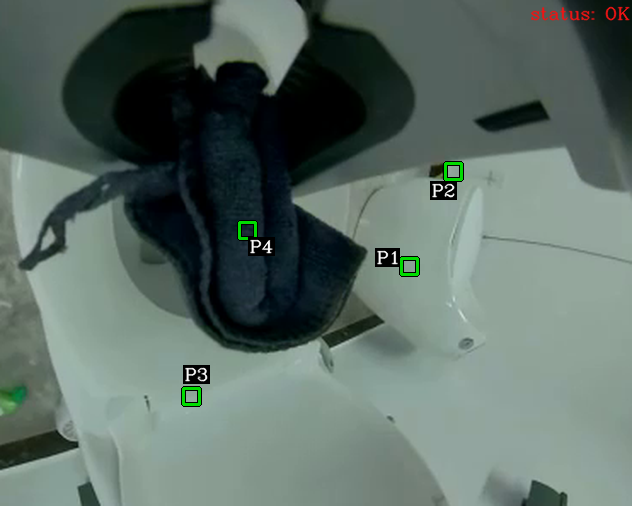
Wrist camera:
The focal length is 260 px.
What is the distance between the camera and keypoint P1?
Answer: It's about 98.4 centimeters away.
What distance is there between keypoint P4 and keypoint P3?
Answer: That's roughly 25.7 centimeters.
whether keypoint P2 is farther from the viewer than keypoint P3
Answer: Yes.
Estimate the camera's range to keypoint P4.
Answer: About 7.9 centimeters.
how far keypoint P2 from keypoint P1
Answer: 101.0 centimeters or so.
